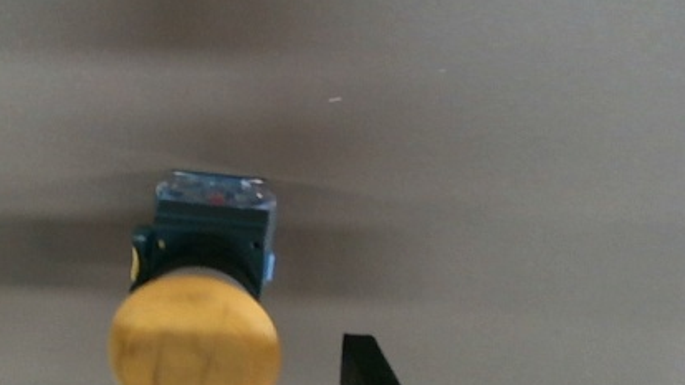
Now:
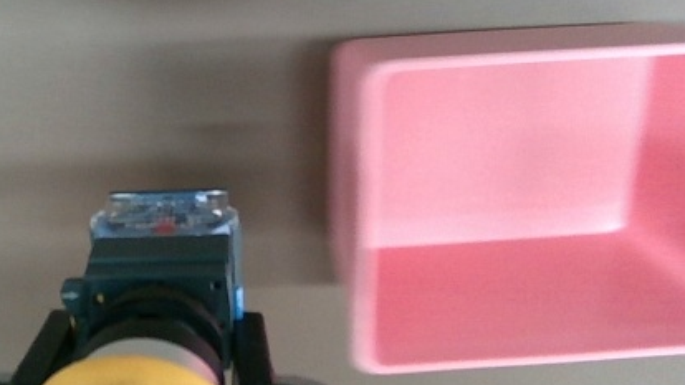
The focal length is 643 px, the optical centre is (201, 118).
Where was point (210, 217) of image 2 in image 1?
moved
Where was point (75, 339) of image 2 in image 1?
on the gripper
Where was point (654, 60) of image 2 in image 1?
out of view
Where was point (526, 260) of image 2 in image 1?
out of view
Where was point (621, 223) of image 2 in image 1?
out of view
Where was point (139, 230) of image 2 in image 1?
moved
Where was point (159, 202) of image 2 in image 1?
moved
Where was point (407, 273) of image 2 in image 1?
out of view
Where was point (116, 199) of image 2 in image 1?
moved
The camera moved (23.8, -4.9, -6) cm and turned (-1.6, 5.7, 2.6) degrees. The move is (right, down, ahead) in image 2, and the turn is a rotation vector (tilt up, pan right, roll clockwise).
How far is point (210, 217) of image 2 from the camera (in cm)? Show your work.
Same point in image 1: it moved, so can't triangulate
Estimated depth ≈ 16.6 cm
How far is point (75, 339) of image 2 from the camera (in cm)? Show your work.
Same point in image 1: it moves with the camera, so can't triangulate
Estimated depth ≈ 14.8 cm
